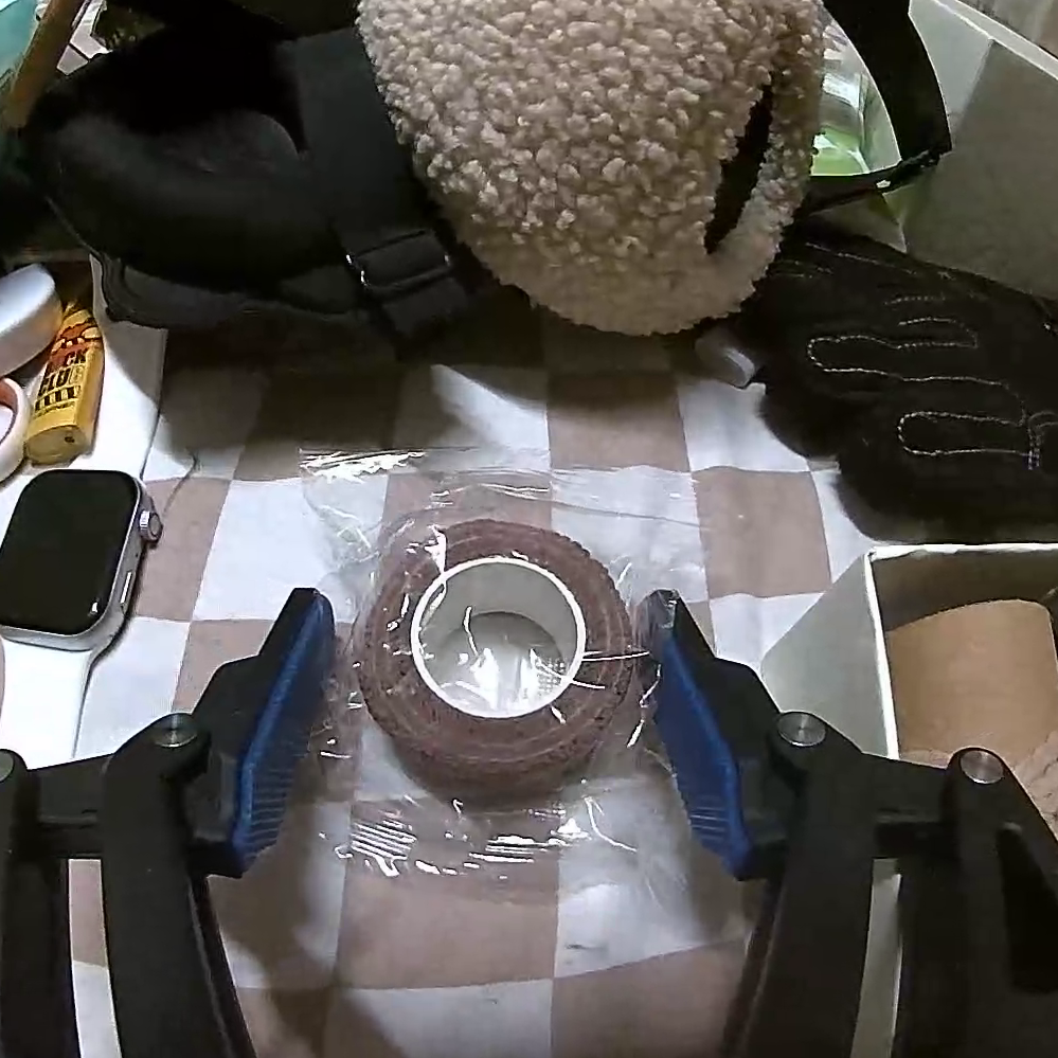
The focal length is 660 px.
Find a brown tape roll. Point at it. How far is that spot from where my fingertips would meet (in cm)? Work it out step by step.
Where the fingertips would meet: at (492, 617), depth ~ 12.9 cm
Brown tape roll: at (465, 752), depth ~ 9.7 cm
Ahead = object depth - fingertip depth = 9.7 - 12.9 = -3.2 cm
Right of the fingertips ~ -0.5 cm
Down from the fingertips ~ 1.4 cm
Total distance = sqrt(ahead**2 + right**2 + down**2) = sqrt((-3.2)**2 + (-0.5)**2 + 1.4**2) = 3.5 cm
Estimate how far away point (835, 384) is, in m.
0.16
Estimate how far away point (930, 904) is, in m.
0.05
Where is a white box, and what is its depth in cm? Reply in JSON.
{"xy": [829, 670], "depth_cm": 10.3}
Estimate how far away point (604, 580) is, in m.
0.11
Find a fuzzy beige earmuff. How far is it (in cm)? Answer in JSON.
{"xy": [583, 1], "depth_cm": 11.5}
